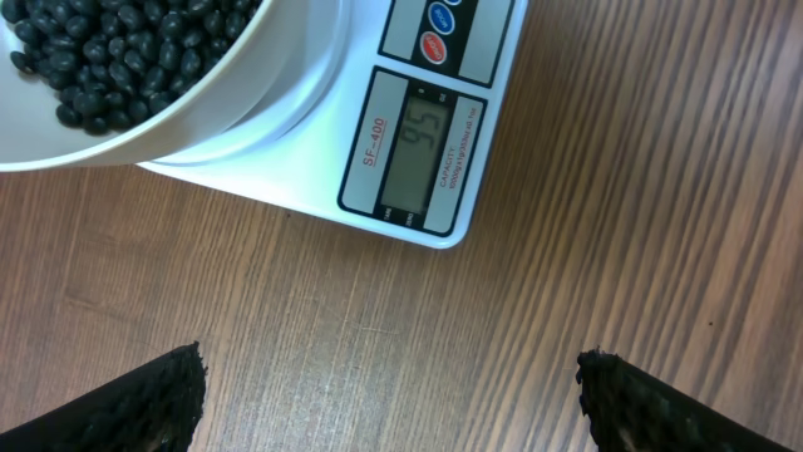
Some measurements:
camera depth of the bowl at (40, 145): 5.8 in.
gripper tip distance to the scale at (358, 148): 4.6 in.
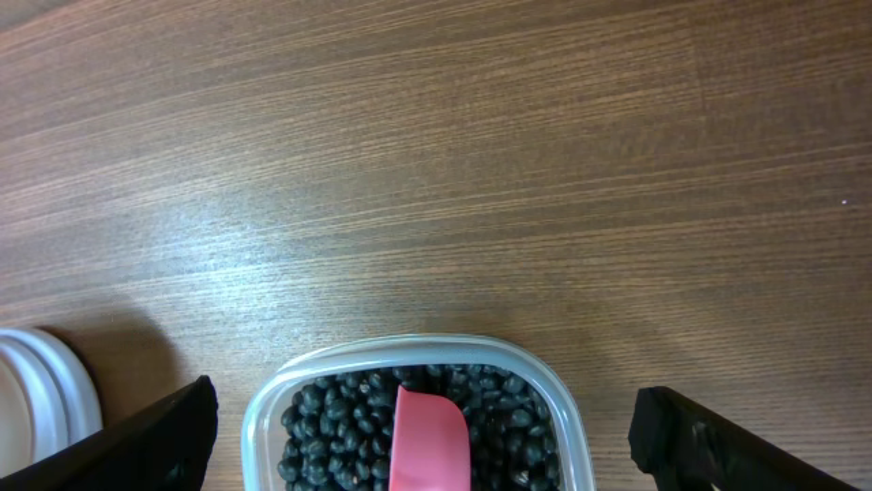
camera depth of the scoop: 7.3 in.
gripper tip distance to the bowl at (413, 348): 4.0 in.
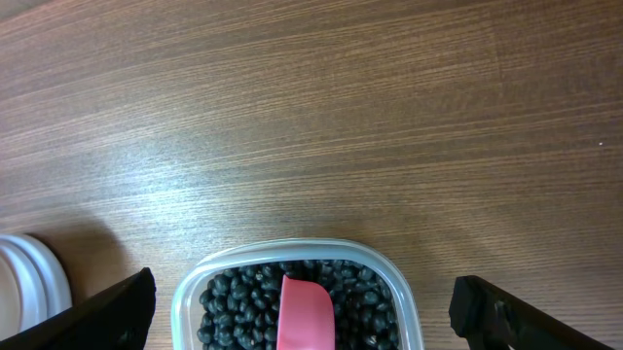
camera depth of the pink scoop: 7.3 in.
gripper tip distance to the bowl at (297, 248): 4.0 in.
